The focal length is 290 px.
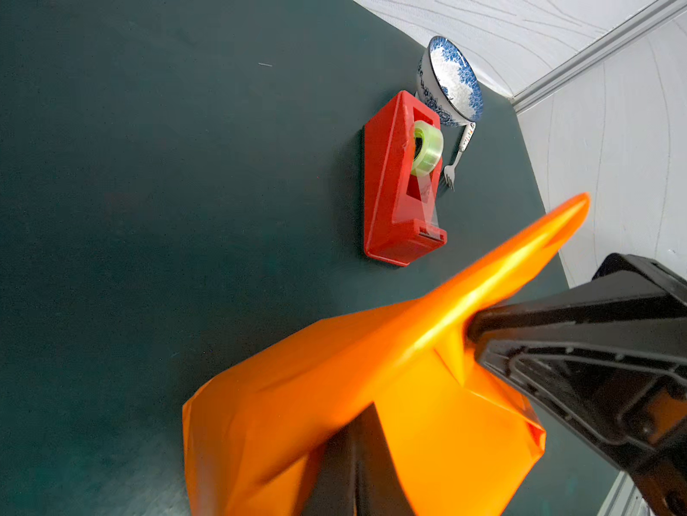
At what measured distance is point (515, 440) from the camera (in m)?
0.127

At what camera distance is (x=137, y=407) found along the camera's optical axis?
0.571ft

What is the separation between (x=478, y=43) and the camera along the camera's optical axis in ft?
1.668

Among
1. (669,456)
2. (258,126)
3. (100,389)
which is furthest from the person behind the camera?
(258,126)

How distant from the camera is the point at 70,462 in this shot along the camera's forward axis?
0.155 meters

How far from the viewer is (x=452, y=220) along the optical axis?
39.9 cm

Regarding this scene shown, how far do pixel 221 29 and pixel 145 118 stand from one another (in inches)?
4.56

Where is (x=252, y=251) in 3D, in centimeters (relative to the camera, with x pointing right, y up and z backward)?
(-7.1, 0.5, -23.1)

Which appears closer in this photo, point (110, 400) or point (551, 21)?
point (110, 400)

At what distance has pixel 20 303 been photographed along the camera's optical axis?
15.7 cm

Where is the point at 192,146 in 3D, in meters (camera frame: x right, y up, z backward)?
(-0.115, 0.080, -0.223)

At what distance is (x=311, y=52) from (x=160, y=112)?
0.183 meters

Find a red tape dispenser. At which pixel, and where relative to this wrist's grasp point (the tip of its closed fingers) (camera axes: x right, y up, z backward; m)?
(393, 201), offset (0.044, 0.098, -0.172)

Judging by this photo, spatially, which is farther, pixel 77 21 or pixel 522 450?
pixel 77 21

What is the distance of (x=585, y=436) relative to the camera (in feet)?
0.411

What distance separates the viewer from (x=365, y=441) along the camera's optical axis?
0.073 m

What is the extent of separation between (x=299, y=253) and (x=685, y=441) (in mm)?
232

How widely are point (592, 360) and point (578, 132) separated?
0.685 m
